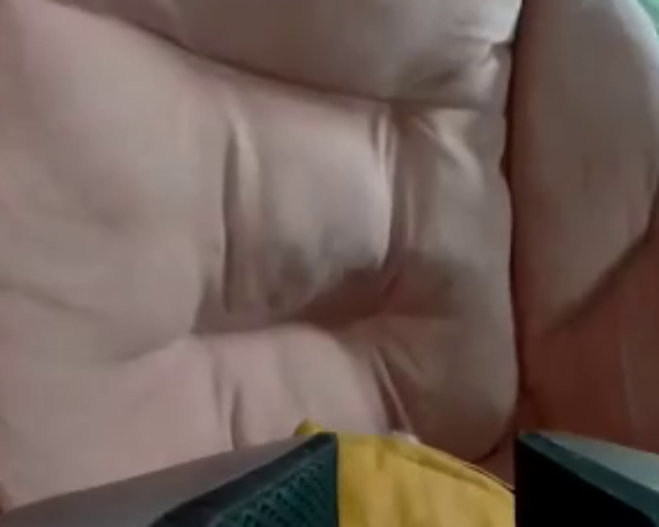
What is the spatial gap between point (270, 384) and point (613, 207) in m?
0.274

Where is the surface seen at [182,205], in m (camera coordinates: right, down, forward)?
(-0.068, -0.026, 0.162)

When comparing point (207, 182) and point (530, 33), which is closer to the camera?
point (207, 182)

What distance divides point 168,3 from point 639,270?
346 millimetres

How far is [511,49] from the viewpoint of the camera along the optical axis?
0.786 ft

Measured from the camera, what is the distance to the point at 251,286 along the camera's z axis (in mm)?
193

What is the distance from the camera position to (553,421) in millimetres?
234

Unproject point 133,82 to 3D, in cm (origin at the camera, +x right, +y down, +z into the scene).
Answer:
(-8.9, -7.7, 14.4)

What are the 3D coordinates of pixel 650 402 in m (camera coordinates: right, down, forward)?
(0.222, 0.104, 0.173)

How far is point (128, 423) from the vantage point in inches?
6.06

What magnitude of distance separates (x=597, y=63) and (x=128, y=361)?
0.379 metres

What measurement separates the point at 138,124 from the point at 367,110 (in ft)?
0.441

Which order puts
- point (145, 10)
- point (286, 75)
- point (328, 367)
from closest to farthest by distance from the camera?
point (145, 10) < point (286, 75) < point (328, 367)

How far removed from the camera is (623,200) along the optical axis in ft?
0.680

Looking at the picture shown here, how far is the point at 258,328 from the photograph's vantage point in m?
0.208

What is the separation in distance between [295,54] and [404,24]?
6.9cm

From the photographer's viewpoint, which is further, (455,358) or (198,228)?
(455,358)

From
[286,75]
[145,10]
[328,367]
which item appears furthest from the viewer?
[328,367]

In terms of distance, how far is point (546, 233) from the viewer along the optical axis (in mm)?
238

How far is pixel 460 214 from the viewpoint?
0.750 feet

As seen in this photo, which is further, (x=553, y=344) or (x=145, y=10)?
(x=553, y=344)

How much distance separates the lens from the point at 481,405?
9.18 inches

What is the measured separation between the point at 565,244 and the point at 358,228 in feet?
0.539
